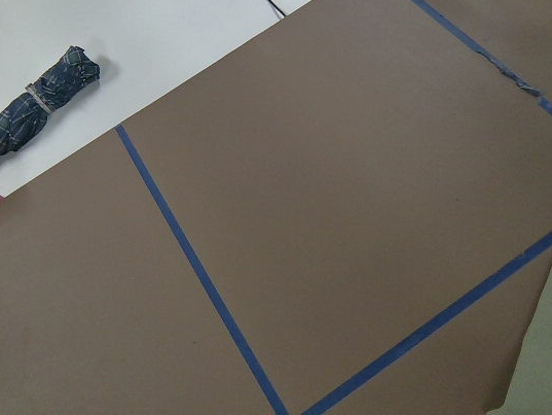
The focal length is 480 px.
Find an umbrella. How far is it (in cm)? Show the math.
Location: (20, 122)
Opposite edges: (16, 97), (43, 127)
Size in pixels = sqrt((43 - 16)^2 + (127 - 97)^2) = 40 px
Physical size ≈ 6.0 cm
Depth = focal length * physical size / size in pixels = 480 * 6.0 / 40 = 72.0 cm
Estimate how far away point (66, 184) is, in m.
0.588
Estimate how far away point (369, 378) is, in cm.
43.2
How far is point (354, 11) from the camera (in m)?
0.614
